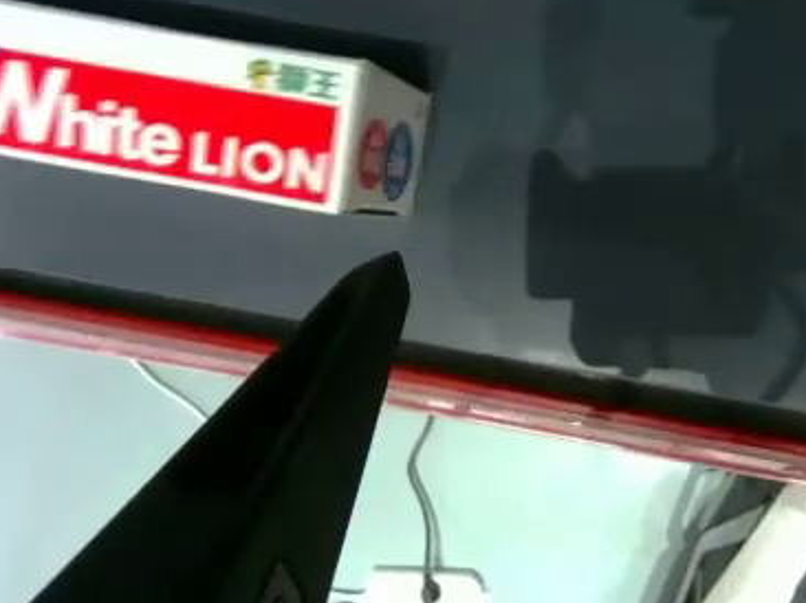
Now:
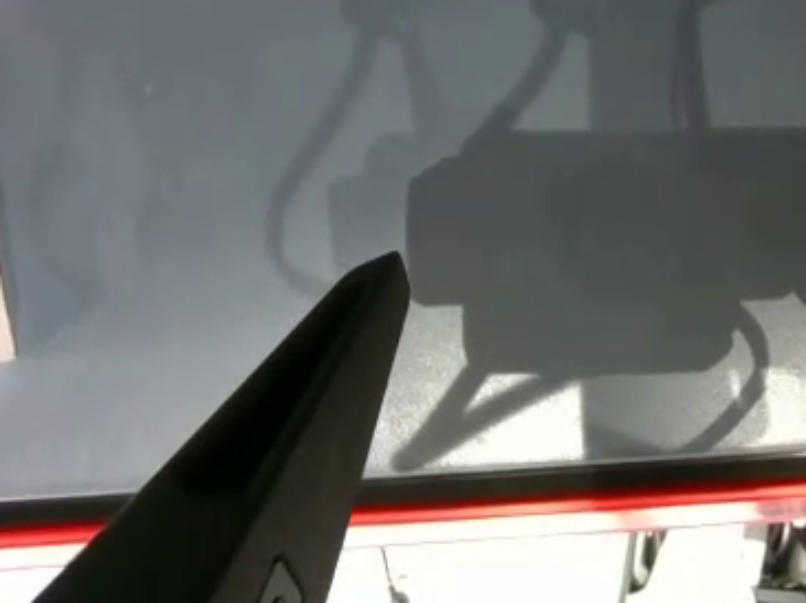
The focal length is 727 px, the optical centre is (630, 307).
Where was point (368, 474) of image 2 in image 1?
[649, 381]
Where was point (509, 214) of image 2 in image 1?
out of view
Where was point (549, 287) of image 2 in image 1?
out of view
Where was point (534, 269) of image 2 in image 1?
out of view
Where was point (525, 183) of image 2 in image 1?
out of view
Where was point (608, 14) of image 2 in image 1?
out of view
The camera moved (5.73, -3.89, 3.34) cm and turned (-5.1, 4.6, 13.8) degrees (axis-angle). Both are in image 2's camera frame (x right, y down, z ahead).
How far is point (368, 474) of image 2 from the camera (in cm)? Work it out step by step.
Match in image 1: (649, 381)
Lens distortion: small
Without the rotation = (649, 381) rotated by (5.1, -4.6, -13.8) degrees = (600, 317)
Parallax in x = 600 - 368 = 232 px
Pixels from centre = 600 - 630 = -30 px
Depth = (focal length * move right - pixels from centre * move ahead) / parallax = (727 * 5.73 - (-30) * 3.34) / 232 = (4165.71 - (-100.2)) / 232 = 4265.91 / 232 = 18.4 cm
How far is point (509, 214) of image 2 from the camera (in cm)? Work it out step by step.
Match in image 1: out of view, so can't triangulate
Depth ~ 17.5 cm
